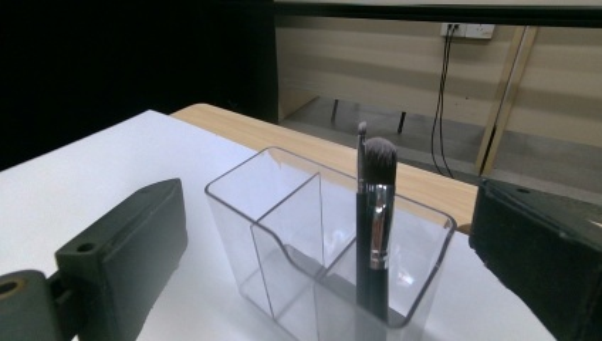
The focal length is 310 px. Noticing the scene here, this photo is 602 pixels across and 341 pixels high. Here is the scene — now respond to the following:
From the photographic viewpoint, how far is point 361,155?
0.17 meters

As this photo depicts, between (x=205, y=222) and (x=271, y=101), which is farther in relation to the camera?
(x=271, y=101)

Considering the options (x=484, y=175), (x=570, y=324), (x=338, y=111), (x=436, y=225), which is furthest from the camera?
(x=338, y=111)

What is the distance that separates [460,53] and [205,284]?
1.27 meters

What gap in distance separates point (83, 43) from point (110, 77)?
0.12 m

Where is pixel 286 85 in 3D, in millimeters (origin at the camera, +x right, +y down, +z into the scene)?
(-81, -475, 1750)

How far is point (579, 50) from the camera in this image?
985 millimetres

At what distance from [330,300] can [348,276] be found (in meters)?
0.03

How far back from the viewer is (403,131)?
176.8 cm

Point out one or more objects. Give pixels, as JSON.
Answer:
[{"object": "silver band", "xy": [374, 228]}]

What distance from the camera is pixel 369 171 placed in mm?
164

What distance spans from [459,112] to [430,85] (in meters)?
0.17

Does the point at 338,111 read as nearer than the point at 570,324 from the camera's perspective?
No

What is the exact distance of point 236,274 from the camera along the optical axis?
0.733 ft

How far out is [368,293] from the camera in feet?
0.55

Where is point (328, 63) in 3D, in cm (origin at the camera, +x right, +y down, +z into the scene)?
(13.9, -52.3, 151.5)

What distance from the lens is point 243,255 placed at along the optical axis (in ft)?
0.62

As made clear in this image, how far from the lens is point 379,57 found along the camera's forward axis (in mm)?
1354
